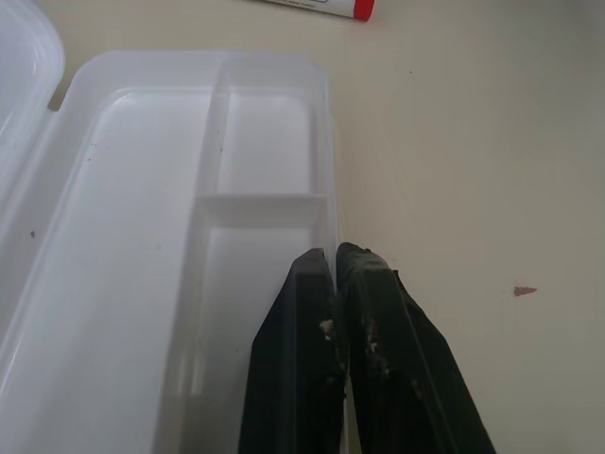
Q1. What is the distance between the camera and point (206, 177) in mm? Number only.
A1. 125

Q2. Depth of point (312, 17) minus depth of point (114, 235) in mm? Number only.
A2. 68

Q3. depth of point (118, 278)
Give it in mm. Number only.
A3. 106

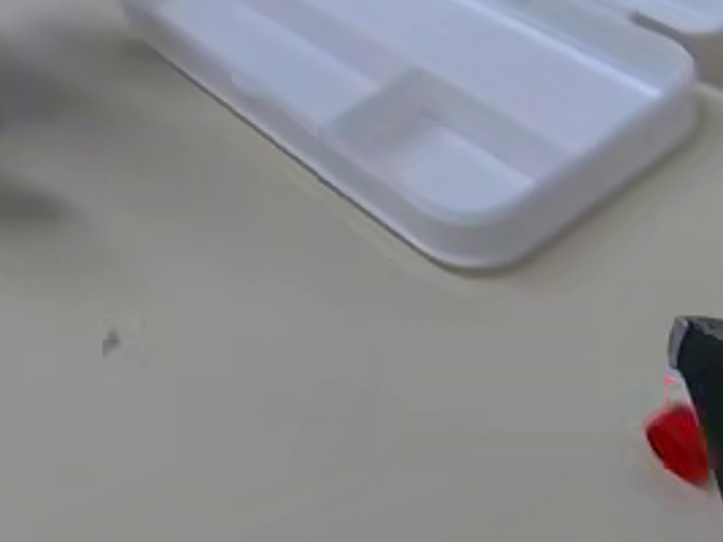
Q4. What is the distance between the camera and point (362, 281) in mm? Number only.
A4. 270

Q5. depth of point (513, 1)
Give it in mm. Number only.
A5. 335

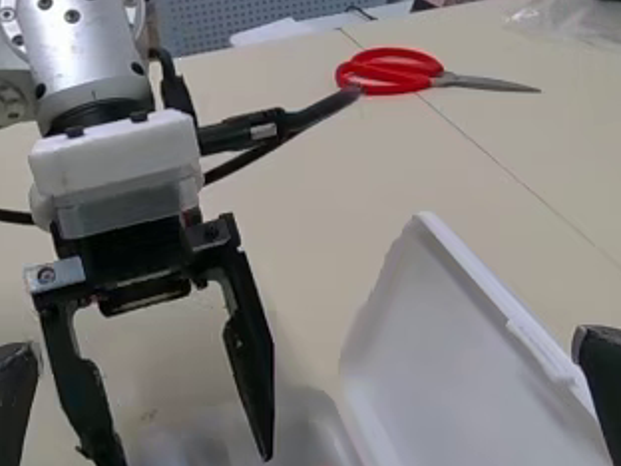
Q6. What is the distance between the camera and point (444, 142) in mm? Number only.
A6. 590

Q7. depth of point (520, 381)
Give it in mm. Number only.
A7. 237

